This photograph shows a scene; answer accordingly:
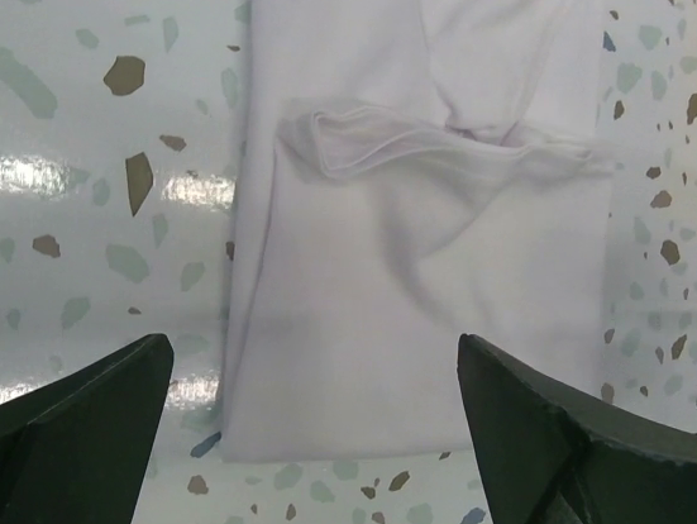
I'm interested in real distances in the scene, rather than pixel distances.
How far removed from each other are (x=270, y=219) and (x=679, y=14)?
0.312 metres

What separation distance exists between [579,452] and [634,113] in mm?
315

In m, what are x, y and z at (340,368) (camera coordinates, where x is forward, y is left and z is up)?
(0.256, 0.004, -0.056)

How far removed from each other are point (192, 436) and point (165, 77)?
6.45 inches

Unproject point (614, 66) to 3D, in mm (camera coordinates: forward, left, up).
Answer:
(313, -168, 124)

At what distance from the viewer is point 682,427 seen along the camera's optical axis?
36.6 cm

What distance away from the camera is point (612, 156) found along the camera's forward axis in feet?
1.043

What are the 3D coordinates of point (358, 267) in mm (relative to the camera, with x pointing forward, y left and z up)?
(256, -5, -3)

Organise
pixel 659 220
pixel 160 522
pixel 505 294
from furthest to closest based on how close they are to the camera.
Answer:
pixel 659 220
pixel 505 294
pixel 160 522

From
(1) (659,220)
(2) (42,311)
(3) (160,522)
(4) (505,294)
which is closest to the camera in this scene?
(2) (42,311)

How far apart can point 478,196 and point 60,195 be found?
0.209 meters

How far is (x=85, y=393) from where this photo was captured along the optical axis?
9.6 centimetres

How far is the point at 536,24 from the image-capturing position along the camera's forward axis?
0.287 meters

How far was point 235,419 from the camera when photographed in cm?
23.7

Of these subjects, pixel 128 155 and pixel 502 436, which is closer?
pixel 502 436

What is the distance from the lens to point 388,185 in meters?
0.259

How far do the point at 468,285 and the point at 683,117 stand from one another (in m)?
0.206

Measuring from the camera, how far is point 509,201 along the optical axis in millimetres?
289

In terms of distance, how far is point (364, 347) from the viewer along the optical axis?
0.855 ft

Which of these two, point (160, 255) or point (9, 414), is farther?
point (160, 255)

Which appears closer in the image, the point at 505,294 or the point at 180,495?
the point at 180,495

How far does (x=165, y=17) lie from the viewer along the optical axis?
21.2 centimetres

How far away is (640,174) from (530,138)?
3.77 inches
